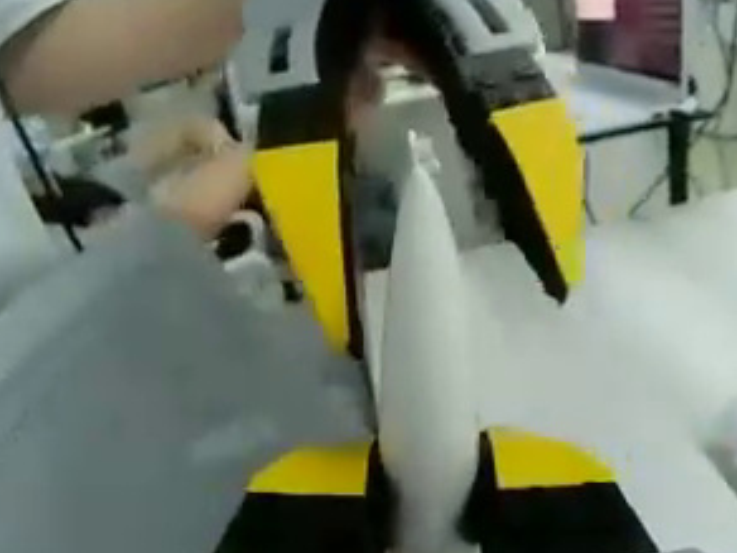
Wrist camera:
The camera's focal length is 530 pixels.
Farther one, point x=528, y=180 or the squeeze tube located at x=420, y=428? Farther: point x=528, y=180
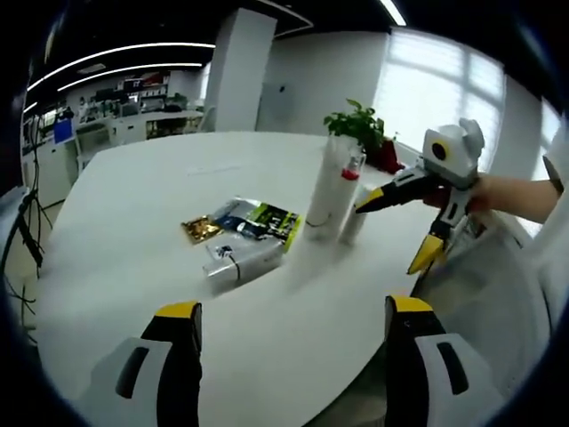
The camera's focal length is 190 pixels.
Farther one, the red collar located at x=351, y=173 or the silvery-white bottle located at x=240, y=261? Farther: the red collar
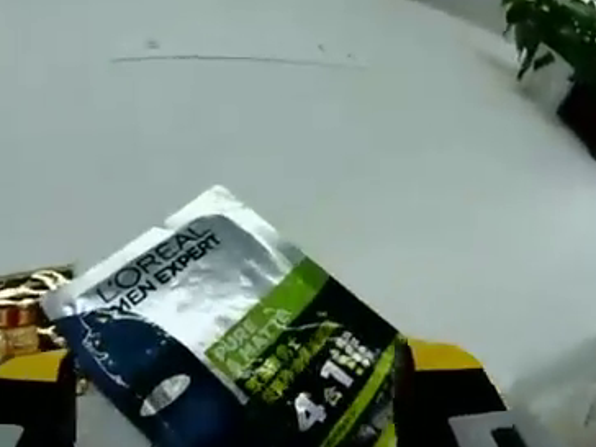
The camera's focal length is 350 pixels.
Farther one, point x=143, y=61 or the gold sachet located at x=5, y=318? Farther: point x=143, y=61
